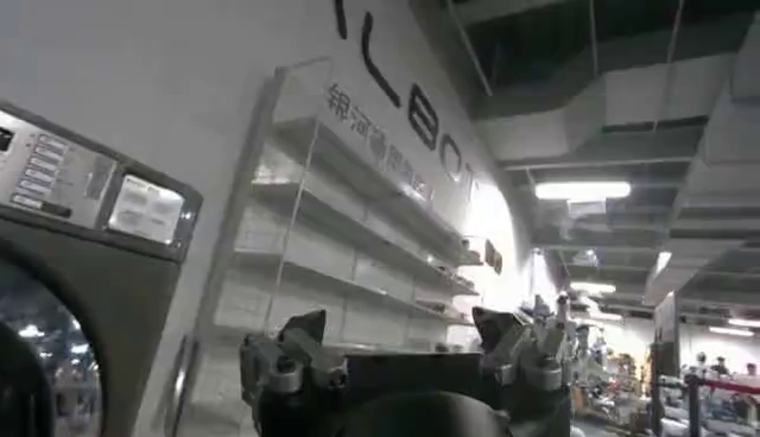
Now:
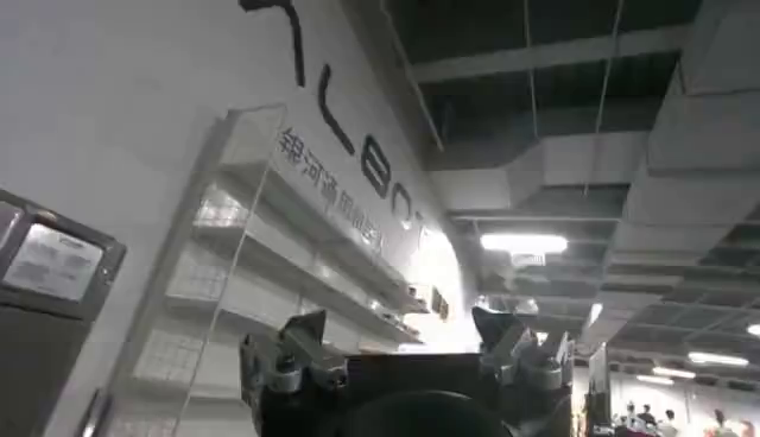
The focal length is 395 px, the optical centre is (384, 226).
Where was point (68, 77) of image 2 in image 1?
[129, 48]
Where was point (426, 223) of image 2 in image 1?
[477, 175]
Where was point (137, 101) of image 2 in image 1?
[191, 66]
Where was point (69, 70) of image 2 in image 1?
[129, 41]
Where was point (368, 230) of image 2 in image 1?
[418, 184]
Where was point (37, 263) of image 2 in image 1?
[132, 209]
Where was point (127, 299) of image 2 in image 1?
[201, 255]
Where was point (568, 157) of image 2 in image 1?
[633, 93]
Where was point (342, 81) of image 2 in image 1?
[385, 28]
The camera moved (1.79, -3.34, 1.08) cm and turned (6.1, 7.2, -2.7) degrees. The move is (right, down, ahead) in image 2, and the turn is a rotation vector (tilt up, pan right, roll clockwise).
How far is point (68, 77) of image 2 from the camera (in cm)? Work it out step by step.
Same point in image 1: (129, 48)
Lens distortion: small
Corrected for the turn = (129, 48) rotated by (-6.1, -7.2, 2.7) degrees = (75, 69)
Disparity in y = 69 − 77 = -8 px, too small to triangulate
Depth by eye ≈ 133.3 cm
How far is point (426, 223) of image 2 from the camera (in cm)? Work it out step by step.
Same point in image 1: (477, 175)
Lens distortion: small
Corrected for the turn = (477, 175) rotated by (-6.1, -7.2, 2.7) degrees = (427, 221)
Disparity in y = 221 − 223 = -2 px, too small to triangulate
Depth by eye ≈ 539.5 cm
